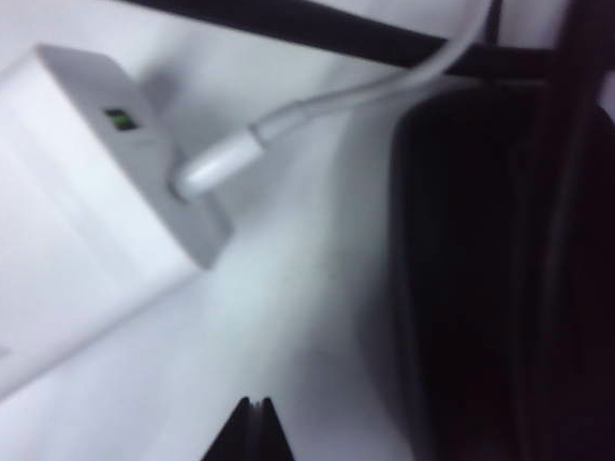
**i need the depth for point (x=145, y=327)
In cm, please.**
12.8 centimeters

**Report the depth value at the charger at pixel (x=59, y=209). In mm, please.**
81 millimeters

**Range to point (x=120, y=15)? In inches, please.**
4.6 inches

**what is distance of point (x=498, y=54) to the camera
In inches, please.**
5.0 inches

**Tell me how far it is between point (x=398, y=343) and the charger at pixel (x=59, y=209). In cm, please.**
8.6 centimeters

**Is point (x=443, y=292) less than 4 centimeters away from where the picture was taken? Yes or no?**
no

